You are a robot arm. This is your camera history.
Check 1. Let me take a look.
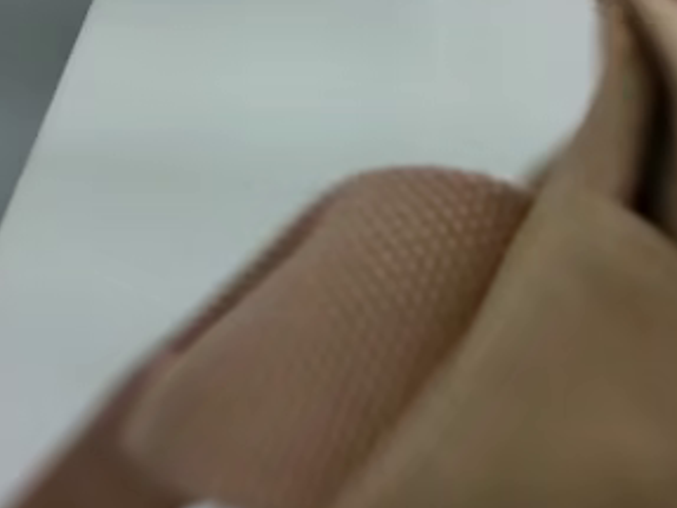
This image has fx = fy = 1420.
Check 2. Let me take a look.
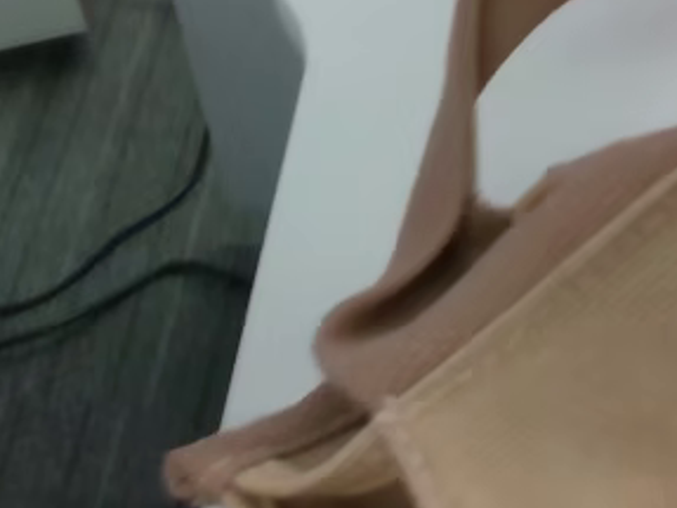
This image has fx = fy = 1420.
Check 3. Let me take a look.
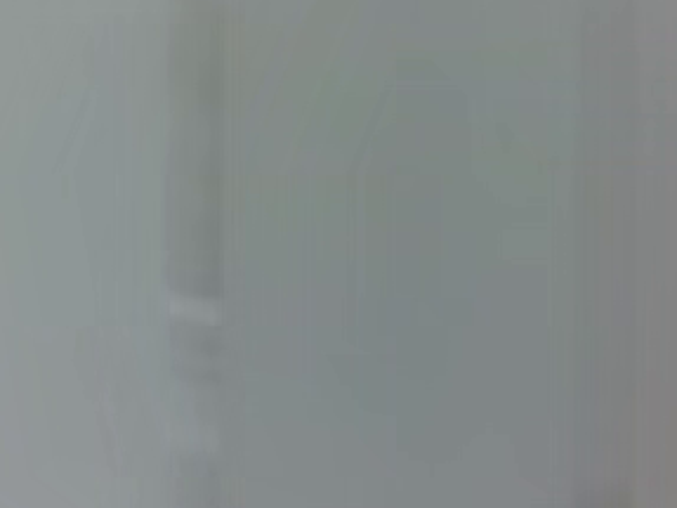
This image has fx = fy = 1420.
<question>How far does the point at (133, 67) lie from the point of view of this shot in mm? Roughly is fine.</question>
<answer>~962 millimeters.</answer>
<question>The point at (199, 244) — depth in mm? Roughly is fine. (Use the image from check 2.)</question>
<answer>~1409 millimeters.</answer>
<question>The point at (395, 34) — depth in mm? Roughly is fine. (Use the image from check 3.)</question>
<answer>~834 millimeters.</answer>
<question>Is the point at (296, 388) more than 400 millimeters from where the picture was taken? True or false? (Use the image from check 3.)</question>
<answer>True.</answer>
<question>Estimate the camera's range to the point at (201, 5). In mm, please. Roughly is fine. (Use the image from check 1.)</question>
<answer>~748 millimeters.</answer>
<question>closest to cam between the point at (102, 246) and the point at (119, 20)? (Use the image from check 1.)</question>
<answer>The point at (102, 246).</answer>
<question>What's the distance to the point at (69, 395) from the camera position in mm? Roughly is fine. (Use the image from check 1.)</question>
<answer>~524 millimeters.</answer>
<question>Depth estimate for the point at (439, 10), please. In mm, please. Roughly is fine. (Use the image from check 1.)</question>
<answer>~759 millimeters.</answer>
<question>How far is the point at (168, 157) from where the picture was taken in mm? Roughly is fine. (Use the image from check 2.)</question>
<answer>~1474 millimeters.</answer>
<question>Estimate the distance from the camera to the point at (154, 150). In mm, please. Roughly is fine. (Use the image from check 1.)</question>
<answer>~645 millimeters.</answer>
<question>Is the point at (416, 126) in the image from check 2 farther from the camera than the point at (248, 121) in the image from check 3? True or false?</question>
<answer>False.</answer>
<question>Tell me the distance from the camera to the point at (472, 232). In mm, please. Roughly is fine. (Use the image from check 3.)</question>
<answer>~791 millimeters.</answer>
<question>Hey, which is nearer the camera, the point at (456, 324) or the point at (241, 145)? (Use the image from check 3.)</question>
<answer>The point at (456, 324).</answer>
